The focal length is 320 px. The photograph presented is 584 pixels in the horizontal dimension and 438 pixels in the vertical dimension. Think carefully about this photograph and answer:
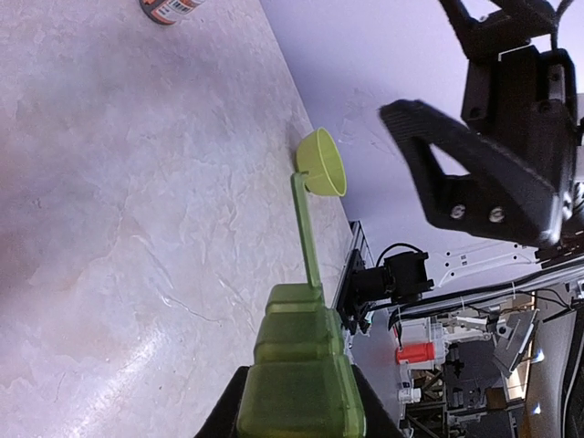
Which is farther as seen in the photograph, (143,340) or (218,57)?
(218,57)

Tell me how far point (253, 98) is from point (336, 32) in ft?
1.058

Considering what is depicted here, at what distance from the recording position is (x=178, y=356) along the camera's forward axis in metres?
0.204

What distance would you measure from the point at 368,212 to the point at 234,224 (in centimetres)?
51.0

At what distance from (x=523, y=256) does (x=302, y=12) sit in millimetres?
638

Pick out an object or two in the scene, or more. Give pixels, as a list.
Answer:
- strip (306, 228)

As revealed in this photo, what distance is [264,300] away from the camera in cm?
32.3

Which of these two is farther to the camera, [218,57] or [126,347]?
[218,57]

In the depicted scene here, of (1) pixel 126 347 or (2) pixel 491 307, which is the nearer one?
(1) pixel 126 347

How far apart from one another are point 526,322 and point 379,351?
445mm

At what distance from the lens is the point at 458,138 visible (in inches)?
4.14

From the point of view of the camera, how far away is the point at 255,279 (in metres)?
0.318

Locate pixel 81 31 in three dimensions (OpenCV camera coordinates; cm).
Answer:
(-15.9, -14.1, 17.6)

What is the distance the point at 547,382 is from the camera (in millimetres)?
3177

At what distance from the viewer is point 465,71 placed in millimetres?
550

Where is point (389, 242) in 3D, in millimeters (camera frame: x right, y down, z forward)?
(240, 56, 782)

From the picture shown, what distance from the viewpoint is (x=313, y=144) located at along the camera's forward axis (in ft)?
1.502

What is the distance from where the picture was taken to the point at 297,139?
52.6 centimetres
